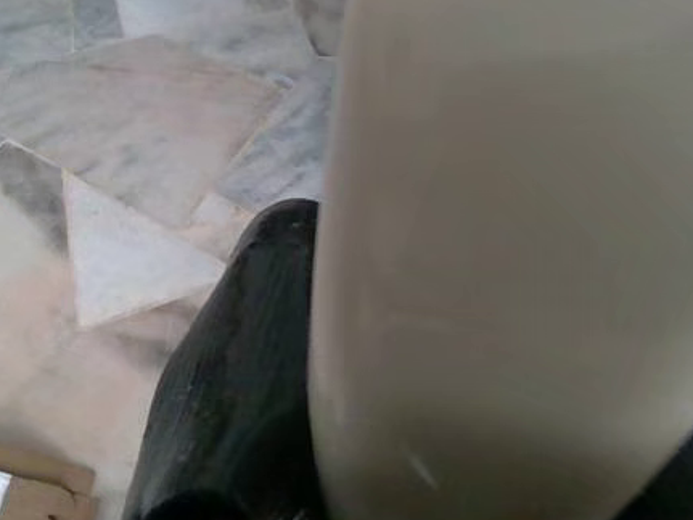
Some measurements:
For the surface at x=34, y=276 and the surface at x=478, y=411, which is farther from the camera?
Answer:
surface at x=34, y=276
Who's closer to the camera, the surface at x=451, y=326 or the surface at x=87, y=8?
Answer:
surface at x=451, y=326
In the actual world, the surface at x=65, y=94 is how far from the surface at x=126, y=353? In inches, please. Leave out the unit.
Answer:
17.9
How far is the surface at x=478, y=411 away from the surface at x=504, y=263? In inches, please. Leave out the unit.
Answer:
0.6
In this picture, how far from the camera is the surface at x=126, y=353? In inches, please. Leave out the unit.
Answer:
30.8
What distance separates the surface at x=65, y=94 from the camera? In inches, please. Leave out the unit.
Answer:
38.4
